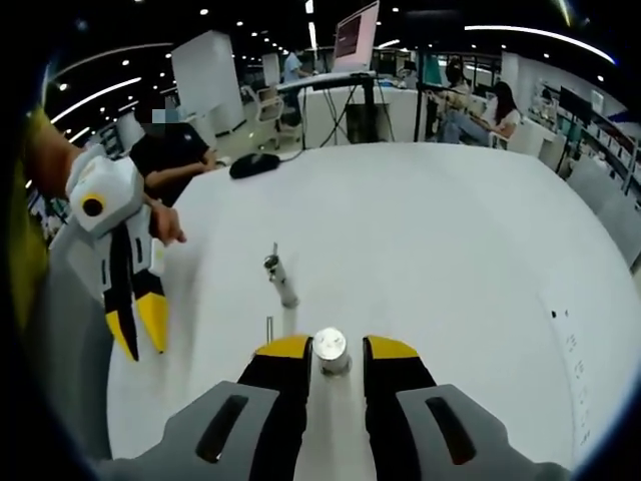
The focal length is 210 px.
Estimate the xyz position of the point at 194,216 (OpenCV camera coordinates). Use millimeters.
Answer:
(-239, -50, 322)

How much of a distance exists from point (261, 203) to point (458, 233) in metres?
0.29

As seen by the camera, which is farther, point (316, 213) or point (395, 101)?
point (395, 101)

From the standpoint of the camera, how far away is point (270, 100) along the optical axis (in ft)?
7.23

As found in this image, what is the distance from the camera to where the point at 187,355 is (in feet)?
0.52

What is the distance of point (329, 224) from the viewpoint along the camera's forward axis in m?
0.27

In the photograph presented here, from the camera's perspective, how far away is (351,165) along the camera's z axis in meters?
0.39

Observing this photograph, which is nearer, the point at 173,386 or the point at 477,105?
the point at 173,386

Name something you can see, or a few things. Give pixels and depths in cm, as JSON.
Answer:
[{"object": "back pin", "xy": [332, 352], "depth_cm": 10.2}]

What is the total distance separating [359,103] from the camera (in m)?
1.57

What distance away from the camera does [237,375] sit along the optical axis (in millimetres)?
148

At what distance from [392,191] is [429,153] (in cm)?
20.8

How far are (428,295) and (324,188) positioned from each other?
0.23 metres

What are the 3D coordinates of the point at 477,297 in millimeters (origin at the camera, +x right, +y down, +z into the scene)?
(154, 54, 178)

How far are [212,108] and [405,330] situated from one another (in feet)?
13.71

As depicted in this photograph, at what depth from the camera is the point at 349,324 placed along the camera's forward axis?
0.18m

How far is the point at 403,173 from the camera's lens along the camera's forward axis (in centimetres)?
35.3

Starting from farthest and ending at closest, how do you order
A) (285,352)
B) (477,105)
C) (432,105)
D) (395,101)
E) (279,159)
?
1. (477,105)
2. (432,105)
3. (395,101)
4. (279,159)
5. (285,352)
